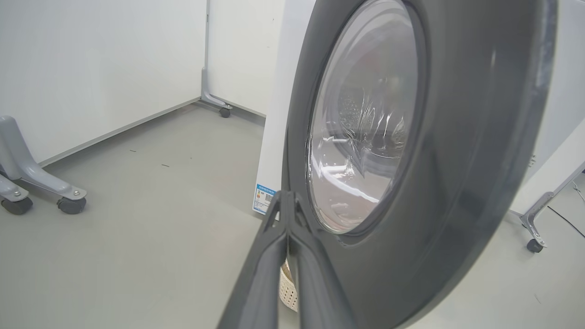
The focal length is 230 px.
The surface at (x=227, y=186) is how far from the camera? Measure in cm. 74.9 centimetres
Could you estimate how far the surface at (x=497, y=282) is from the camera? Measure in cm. 76.7 centimetres
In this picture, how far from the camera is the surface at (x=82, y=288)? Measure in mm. 397 millimetres
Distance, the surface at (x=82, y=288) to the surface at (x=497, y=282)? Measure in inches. 48.1 inches
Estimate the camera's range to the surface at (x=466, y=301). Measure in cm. 66.8 centimetres
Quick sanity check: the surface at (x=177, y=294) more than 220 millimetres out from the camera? yep
